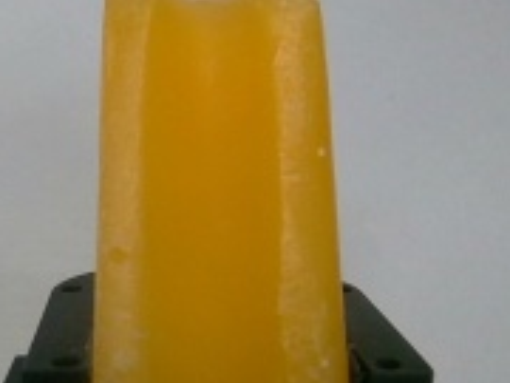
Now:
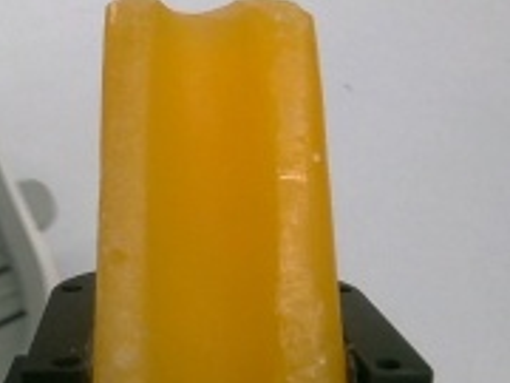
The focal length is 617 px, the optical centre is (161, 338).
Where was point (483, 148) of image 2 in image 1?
out of view
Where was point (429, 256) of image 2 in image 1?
out of view
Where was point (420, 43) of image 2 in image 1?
out of view
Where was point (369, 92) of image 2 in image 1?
out of view
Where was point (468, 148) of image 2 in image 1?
out of view
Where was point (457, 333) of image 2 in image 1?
out of view
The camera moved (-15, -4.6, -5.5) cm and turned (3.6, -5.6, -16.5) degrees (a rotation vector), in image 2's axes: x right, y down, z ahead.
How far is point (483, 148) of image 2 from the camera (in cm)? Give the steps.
In image 1: out of view, so can't triangulate
Depth: about 28.4 cm
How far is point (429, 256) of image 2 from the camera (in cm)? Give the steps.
In image 1: out of view, so can't triangulate
Depth: about 26.2 cm
